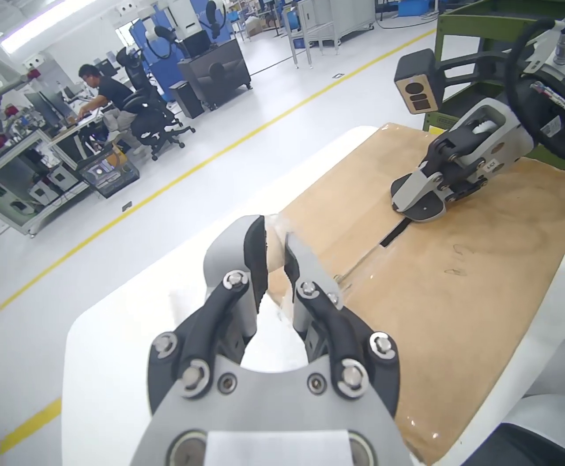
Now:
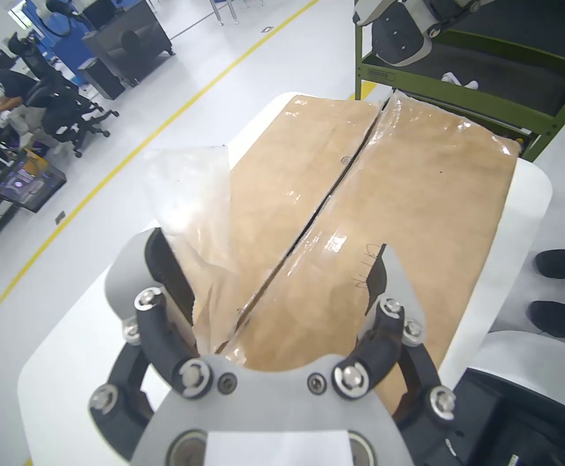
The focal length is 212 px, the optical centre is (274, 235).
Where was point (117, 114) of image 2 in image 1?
[194, 131]
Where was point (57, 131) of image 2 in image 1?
[142, 135]
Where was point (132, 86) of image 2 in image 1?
[211, 110]
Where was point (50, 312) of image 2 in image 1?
[96, 285]
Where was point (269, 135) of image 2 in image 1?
[364, 151]
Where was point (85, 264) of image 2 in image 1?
[138, 250]
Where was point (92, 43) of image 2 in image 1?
[185, 68]
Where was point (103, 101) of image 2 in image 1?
[184, 118]
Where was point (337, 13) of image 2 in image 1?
hidden
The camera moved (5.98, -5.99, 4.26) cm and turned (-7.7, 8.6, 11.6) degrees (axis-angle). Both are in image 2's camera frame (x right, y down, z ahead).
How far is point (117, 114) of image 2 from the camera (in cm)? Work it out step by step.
Match in image 1: (194, 131)
Lens distortion: too large to triangulate
Depth by eye ~ 243.8 cm
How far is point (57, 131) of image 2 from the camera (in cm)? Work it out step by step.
Match in image 1: (142, 135)
Lens distortion: too large to triangulate
Depth by eye ~ 222.6 cm
